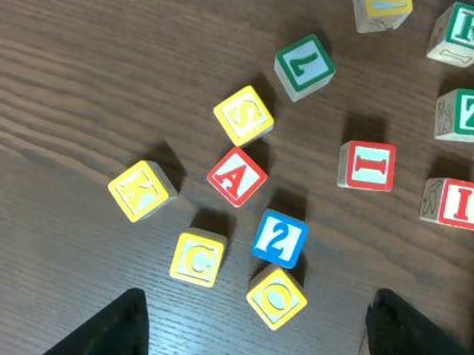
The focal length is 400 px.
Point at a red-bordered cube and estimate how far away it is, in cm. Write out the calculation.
Location: (237, 176)
Edge pixels: (221, 192), (253, 160)
Size in the image = √((253 - 221)² + (192 - 160)²) = 45 px
True size ≈ 2.9 cm
Distance from the camera = focal length × true size / size in the image = 400 × 2.9 / 45 = 25.8 cm
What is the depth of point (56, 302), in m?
0.286
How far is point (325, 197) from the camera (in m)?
0.285
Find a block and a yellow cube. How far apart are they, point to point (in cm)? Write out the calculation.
Block: at (466, 25), depth ≈ 25.8 cm
Yellow cube: at (274, 295), depth ≈ 25.4 cm
Offset across the image ≈ 21.5 cm
Depth offset = 25.8 - 25.4 = 0.4 cm
Total distance = √(offset across the image² + depth offset²) = √(21.5² + 0.4²) = 21.5 cm
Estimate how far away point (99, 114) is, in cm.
28.9
